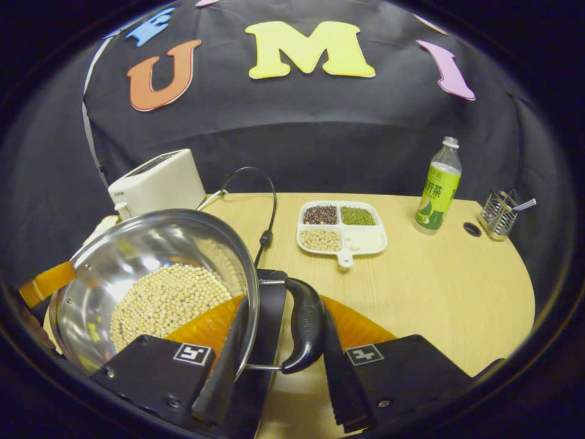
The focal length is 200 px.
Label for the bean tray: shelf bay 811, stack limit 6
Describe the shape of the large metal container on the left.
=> round bowl
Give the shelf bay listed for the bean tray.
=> 811
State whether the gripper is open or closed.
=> open
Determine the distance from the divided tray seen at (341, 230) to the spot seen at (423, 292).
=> Just about 0.186 meters.
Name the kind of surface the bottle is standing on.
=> a light wood-coloured table
